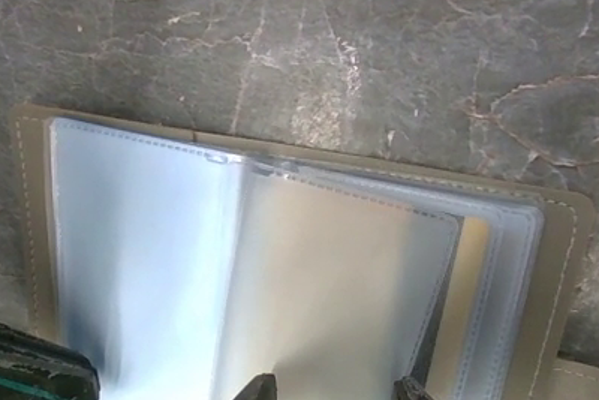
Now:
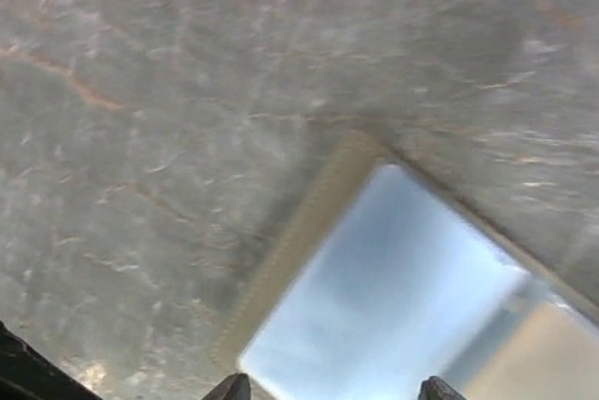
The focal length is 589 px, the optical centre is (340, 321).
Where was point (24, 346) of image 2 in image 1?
moved
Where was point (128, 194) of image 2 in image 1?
out of view
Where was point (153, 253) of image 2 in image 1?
out of view
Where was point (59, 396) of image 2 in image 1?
moved
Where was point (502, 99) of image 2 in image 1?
out of view
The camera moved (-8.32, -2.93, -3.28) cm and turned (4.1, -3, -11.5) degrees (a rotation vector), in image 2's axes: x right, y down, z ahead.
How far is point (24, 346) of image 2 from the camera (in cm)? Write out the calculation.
Match in image 1: it moved, so can't triangulate
Depth ≈ 13.2 cm
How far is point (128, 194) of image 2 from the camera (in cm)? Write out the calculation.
Match in image 1: out of view, so can't triangulate
Depth ≈ 25.4 cm
